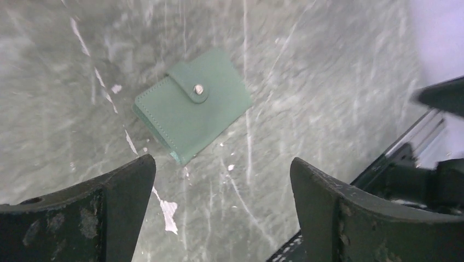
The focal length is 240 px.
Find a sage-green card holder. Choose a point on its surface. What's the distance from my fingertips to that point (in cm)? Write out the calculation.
Where the fingertips would meet: pixel (221, 160), depth ≈ 14.9 cm
Sage-green card holder: pixel (195, 102), depth ≈ 24.1 cm
Ahead = object depth − fingertip depth = 24.1 − 14.9 = 9.2 cm
Right of the fingertips ≈ -3.0 cm
Down from the fingertips ≈ -4.8 cm
Distance = √(ahead² + right² + down²) = √(9.2² + (-3.0)² + (-4.8)²) = 10.8 cm
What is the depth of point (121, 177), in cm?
10.4
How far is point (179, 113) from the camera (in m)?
0.229
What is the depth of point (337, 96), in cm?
36.7
